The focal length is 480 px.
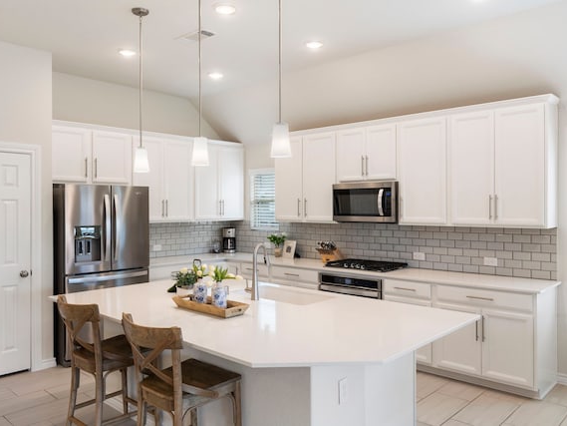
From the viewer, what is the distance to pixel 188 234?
6.51 m

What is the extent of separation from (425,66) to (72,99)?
3.77 metres

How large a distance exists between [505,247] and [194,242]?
153 inches

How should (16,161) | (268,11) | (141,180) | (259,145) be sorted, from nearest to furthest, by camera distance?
(268,11)
(16,161)
(141,180)
(259,145)

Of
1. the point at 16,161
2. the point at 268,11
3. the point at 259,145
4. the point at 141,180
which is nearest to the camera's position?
the point at 268,11

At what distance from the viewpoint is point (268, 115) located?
6029mm

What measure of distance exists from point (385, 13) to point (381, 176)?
1742 millimetres

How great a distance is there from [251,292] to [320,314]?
2.17 ft

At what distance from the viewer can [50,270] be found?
464cm

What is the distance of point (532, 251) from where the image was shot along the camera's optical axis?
434 centimetres

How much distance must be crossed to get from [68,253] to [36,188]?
2.28 feet

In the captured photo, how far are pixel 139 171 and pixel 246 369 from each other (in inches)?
68.3

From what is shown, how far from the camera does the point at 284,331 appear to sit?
2495mm

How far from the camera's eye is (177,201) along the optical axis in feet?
19.5

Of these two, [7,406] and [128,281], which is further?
[128,281]

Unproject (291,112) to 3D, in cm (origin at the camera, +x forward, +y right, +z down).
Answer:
(583, 10, -122)

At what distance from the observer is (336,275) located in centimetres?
501

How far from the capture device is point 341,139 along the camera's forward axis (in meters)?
5.29

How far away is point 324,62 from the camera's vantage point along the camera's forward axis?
488 cm

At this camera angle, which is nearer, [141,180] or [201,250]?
[141,180]

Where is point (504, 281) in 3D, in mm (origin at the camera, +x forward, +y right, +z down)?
(4159, 1897, 590)

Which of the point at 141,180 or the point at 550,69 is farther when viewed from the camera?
the point at 141,180

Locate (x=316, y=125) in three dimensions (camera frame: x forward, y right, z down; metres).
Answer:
(5.86, 0.40, -1.07)
